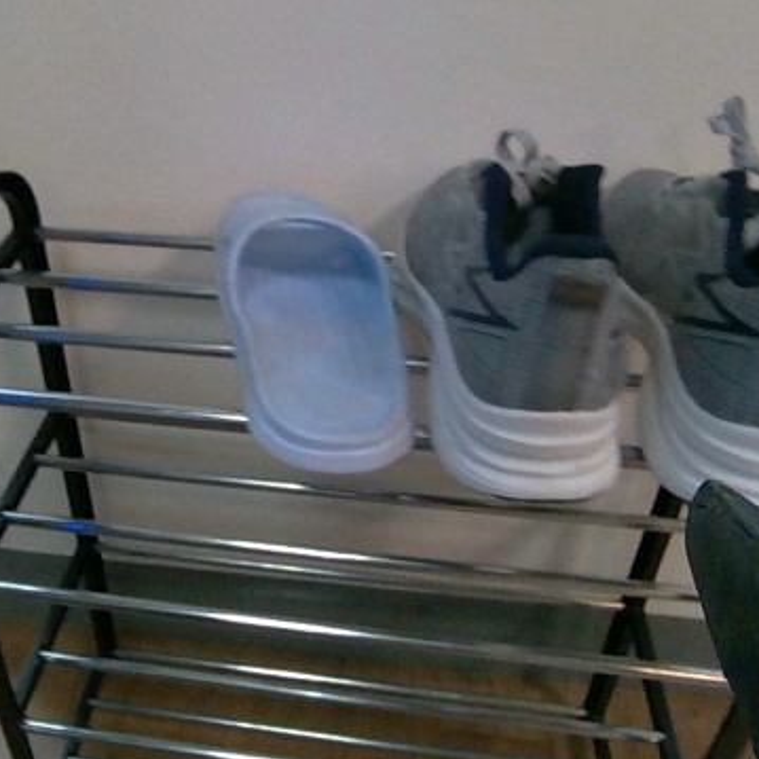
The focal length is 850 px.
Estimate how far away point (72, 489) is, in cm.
69.2
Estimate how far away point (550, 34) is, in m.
0.507
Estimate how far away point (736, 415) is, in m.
0.337
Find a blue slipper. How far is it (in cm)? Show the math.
Location: (318, 335)
Opposite edges: (236, 349), (396, 317)
Size in pixels = sqrt((396 - 236)^2 + (349 - 317)^2) = 163 px
Real size: about 8.6 cm
Depth = focal length * real size / size in pixels = 850 * 8.6 / 163 = 44.8 cm
